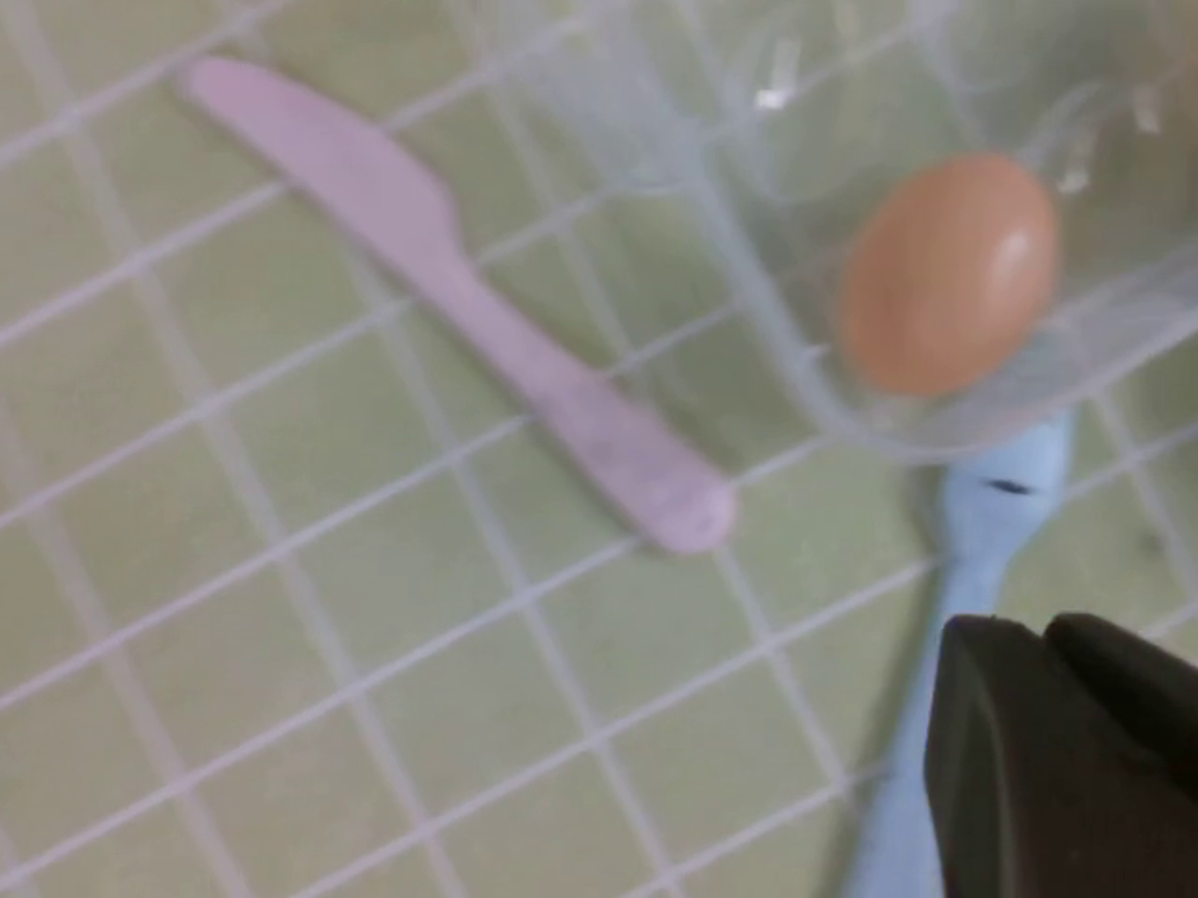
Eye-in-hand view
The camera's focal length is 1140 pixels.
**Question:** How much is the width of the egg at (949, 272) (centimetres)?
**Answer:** 5.4 cm

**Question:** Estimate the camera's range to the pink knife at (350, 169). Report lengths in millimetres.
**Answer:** 282 mm

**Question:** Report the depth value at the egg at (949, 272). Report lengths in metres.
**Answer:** 0.230 m

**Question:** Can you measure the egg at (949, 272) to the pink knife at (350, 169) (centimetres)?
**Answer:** 14.6 cm

